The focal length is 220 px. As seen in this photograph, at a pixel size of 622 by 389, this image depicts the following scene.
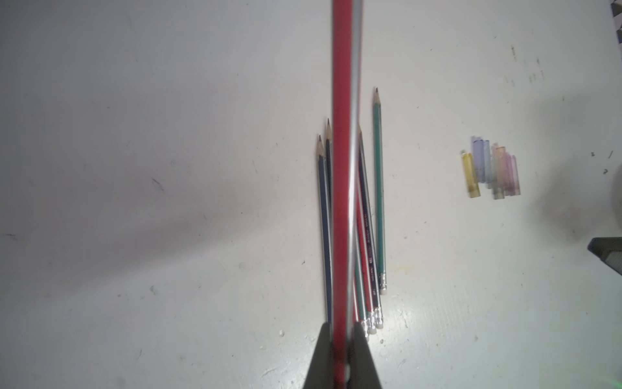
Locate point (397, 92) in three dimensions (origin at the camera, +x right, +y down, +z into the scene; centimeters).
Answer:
(7.2, -11.8, 23.4)

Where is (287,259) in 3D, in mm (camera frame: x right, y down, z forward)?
(-36, 40, 183)

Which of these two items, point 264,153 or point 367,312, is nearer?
point 264,153

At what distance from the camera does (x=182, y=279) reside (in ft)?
0.518

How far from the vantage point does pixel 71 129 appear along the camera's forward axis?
0.470 feet

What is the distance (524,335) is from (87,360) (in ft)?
1.406

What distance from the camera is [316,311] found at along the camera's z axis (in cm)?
18.9

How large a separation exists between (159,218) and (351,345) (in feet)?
0.509

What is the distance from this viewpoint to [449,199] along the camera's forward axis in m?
0.248

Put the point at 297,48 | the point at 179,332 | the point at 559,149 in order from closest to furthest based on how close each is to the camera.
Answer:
the point at 179,332 < the point at 297,48 < the point at 559,149

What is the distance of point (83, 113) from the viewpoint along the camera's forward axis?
0.478ft

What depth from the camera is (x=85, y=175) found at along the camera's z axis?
0.144 metres

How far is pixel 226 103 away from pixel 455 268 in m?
0.274

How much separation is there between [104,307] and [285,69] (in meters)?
0.214

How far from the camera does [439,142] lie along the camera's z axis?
0.817ft

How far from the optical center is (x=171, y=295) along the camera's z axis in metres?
0.155

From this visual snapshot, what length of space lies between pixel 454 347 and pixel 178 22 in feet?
1.247

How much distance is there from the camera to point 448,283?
9.45 inches

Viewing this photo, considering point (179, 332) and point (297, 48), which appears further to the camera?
point (297, 48)

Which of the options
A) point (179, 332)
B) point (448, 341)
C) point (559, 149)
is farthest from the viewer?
point (559, 149)

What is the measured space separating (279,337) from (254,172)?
12.8 cm

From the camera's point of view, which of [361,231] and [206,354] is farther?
[361,231]

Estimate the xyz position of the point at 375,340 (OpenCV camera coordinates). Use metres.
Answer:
(0.043, 0.116, 0.206)
